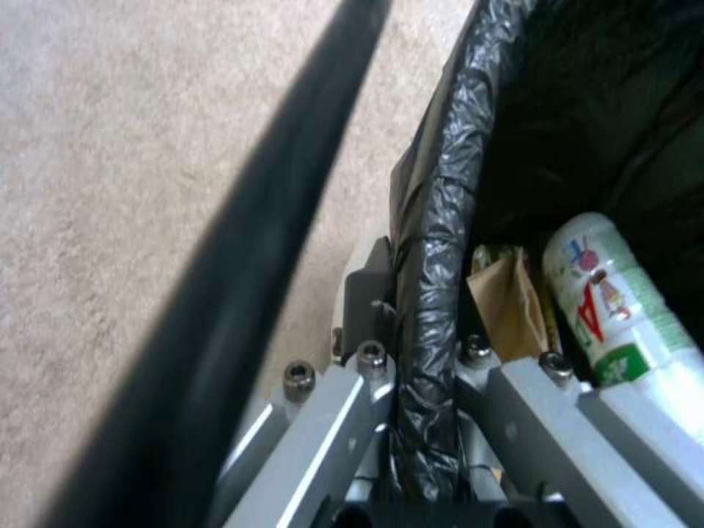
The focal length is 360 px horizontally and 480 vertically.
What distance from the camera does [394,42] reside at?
523 mm

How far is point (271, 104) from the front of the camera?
17.81 inches

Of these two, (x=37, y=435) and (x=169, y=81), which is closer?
(x=37, y=435)

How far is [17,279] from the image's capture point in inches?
13.53

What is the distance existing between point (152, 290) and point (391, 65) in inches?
14.89

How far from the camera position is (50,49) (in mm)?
427

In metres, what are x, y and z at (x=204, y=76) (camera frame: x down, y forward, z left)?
(-0.181, 0.450, 0.185)

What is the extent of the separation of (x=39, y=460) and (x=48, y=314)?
0.100m

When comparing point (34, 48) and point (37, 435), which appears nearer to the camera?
point (37, 435)

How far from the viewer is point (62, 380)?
0.325 metres

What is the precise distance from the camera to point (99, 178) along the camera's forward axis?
0.387 m

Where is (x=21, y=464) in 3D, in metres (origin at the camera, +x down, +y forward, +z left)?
(0.125, 0.300, 0.278)

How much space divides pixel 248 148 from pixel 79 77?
0.689 feet

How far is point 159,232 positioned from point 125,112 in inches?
5.09

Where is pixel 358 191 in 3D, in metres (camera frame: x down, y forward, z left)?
(-0.069, 0.430, -0.010)

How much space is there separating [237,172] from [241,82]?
104 mm

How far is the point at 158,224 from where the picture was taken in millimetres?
382

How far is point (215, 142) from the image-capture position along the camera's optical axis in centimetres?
42.3

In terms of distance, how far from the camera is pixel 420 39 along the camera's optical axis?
535 mm

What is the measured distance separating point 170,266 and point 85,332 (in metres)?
0.088
